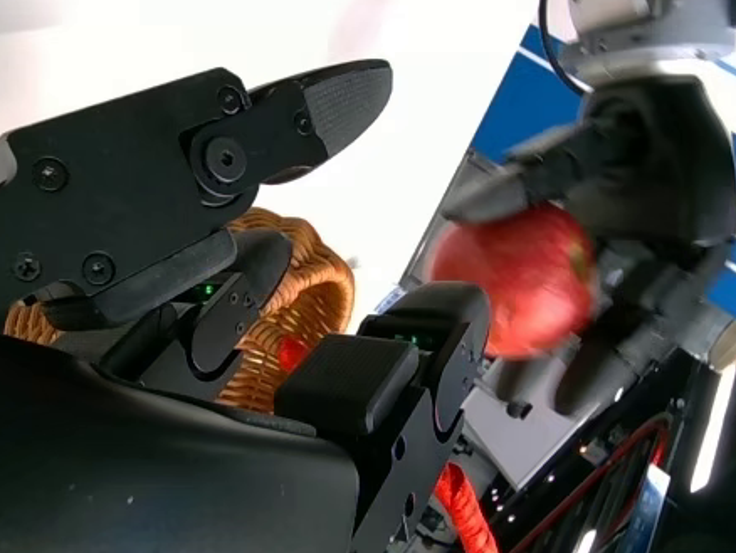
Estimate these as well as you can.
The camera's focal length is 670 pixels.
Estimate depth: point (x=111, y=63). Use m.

Roughly 0.237 meters

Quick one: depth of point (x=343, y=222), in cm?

Roughly 57.2 centimeters

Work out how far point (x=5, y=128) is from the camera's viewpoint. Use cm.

Roughly 21.5 centimeters

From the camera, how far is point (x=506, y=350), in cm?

Roughly 30.6 centimeters

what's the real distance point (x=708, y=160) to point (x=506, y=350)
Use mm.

Roughly 123 millimeters

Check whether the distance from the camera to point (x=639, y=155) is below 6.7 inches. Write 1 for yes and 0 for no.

0

